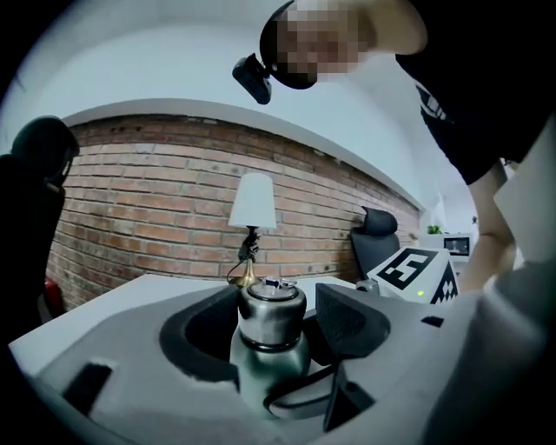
Q: Which one's further back, the lid @ (271, 311) or the spot at (322, 282)? Answer in JSON.
A: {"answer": "spot at (322, 282)"}
Q: dist the lid @ (271, 311) to the spot at (329, 209) (m)? Answer in JSON.
A: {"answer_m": 0.708}
Q: What's the depth of the spot at (245, 328) in this frame (m)? Answer in JSON.
A: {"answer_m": 0.080}
Q: How far into the scene is the spot at (340, 176), counting from the camera (m)? Answer in JSON.
A: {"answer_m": 0.780}
Q: From where the camera sits, does the spot at (281, 258) lie nearer than the spot at (331, 163)? Answer in JSON.
A: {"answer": true}
Q: Distance of the spot at (246, 292) from the lens (m)? Answer in JSON.
A: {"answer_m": 0.086}
Q: How far is the spot at (329, 209) from me, looking through this camera (m)? Answer in JSON.
A: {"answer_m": 0.707}
